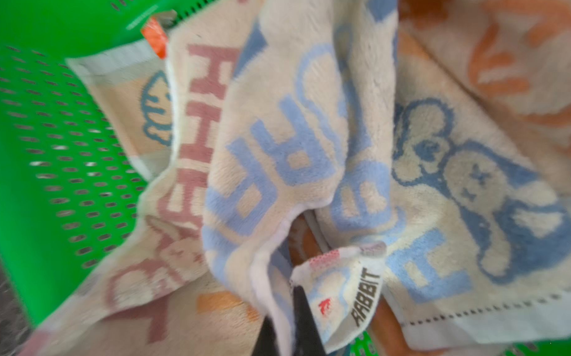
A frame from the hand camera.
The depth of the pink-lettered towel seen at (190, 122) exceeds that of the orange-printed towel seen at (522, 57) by 6.8 cm.
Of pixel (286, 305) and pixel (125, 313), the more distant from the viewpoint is pixel (125, 313).
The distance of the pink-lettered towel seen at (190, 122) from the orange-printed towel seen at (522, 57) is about 15.7 cm.
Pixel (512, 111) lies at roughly 7.7 cm from the camera.
